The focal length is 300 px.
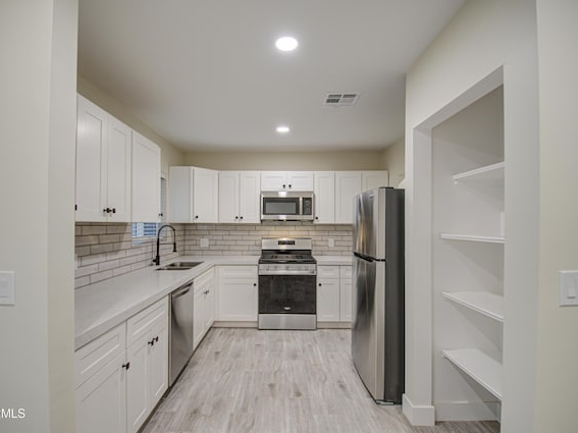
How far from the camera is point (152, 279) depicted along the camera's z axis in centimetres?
264

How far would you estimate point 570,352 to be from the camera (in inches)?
42.6

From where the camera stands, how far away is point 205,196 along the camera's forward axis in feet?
14.2

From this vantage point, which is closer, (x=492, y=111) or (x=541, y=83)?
(x=541, y=83)

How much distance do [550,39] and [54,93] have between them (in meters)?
1.81

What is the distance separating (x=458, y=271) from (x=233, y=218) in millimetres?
3119

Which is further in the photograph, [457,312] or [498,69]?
[457,312]

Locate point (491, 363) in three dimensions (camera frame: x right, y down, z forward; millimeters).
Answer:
(1291, 937, 1937)

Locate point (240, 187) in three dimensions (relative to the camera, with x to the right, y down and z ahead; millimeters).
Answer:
(-752, -435, 4489)

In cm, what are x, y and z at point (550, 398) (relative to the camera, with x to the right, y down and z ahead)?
(93, 65, 109)

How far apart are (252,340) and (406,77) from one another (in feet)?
10.6

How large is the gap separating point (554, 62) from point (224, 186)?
391cm

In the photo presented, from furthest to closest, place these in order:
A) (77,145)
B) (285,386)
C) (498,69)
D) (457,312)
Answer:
(285,386)
(457,312)
(77,145)
(498,69)

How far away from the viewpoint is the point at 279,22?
1672 mm

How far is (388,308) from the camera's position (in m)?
2.33

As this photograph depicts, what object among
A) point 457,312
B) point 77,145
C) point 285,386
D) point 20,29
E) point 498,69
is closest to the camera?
point 20,29

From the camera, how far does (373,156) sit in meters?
4.81

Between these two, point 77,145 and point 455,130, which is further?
point 455,130

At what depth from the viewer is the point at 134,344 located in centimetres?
181

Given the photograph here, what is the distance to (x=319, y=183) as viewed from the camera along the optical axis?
451cm

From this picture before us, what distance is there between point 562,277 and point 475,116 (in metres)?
1.48

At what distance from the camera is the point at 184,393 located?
8.05ft

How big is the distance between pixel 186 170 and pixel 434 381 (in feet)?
12.2
